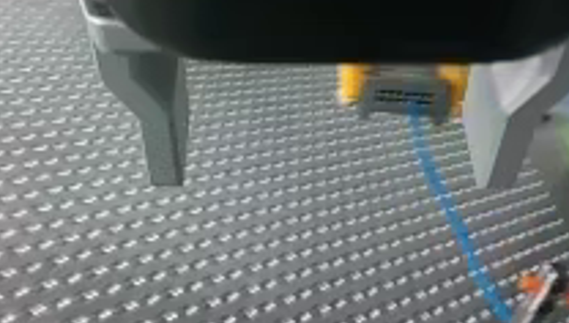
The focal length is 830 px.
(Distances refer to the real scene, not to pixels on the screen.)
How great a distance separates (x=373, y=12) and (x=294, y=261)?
0.396 m

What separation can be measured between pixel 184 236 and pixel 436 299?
15.2 centimetres

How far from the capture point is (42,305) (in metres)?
0.390

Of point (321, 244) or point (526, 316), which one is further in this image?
point (321, 244)

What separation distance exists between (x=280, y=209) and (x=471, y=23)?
43.8 cm

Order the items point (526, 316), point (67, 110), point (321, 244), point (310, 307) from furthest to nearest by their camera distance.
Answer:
point (67, 110) → point (321, 244) → point (310, 307) → point (526, 316)

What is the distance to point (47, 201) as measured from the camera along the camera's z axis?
1.509 feet

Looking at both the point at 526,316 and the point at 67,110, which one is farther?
the point at 67,110

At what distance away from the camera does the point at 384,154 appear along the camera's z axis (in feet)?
2.130

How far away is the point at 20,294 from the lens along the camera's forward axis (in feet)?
1.295

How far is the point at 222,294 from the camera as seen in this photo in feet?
1.437

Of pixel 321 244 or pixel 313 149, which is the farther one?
pixel 313 149

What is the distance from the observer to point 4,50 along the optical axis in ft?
1.983

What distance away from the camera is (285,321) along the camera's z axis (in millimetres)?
436

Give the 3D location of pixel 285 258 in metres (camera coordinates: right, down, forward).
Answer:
(0.001, 0.057, 0.489)

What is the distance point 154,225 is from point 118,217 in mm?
20

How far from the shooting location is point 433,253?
0.540m

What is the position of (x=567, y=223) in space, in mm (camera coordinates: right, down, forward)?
(216, 47, 643)

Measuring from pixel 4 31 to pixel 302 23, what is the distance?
585 millimetres

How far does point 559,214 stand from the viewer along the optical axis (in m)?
0.653

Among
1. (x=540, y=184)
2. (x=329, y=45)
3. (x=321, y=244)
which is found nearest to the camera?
(x=329, y=45)

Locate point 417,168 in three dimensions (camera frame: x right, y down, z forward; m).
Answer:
(0.103, 0.005, 0.647)

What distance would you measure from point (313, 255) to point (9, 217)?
0.571 feet
